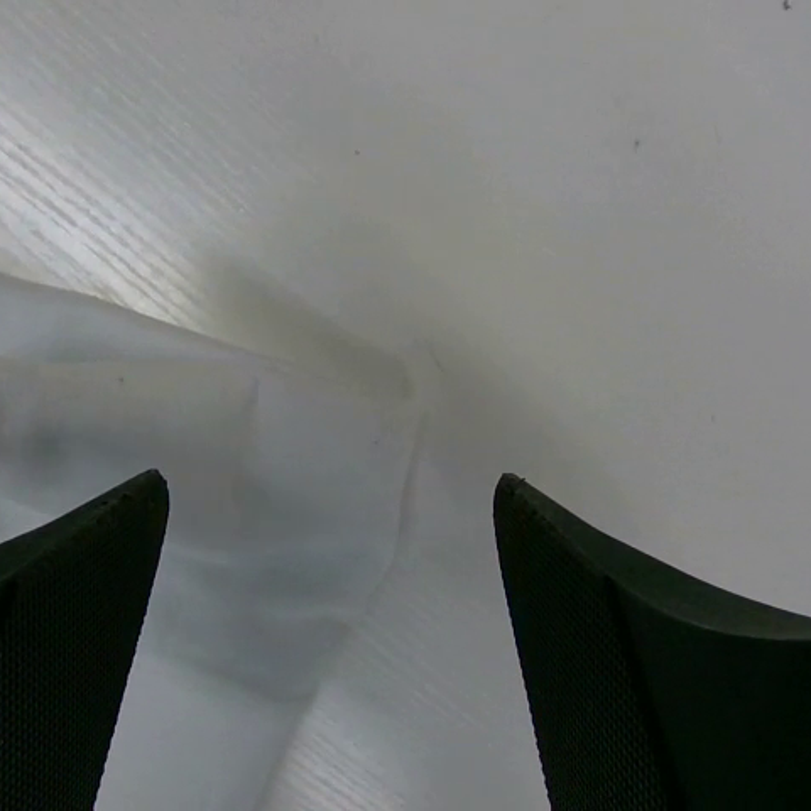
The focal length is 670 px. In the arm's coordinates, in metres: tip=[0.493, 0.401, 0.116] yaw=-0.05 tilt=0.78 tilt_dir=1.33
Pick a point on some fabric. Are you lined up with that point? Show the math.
Fabric: at (10, 397)
Spot straight below the gripper: (294, 427)
Error right in the picture ≈ -0.088 m
Error up in the picture ≈ 0.014 m
Picture right, in the arm's axes = (cos(yaw), sin(yaw)) = (cos(-0.05), sin(-0.05)) = (0.999, -0.050)
Picture up, in the arm's axes = (-sin(yaw), cos(yaw)) = (0.050, 0.999)
Move = error right × picture right + error up × picture up = -0.088 × (0.999, -0.050) + 0.014 × (0.050, 0.999) = (-0.087, 0.018) m
Goal = tip + move = (0.493, 0.401) + (-0.087, 0.018) = (0.406, 0.419) m
Length of the move = √((-0.087)² + 0.018²) = 0.089 m
Lined up (within 0.02 m)? 0.089 ≥ 0.02, so no
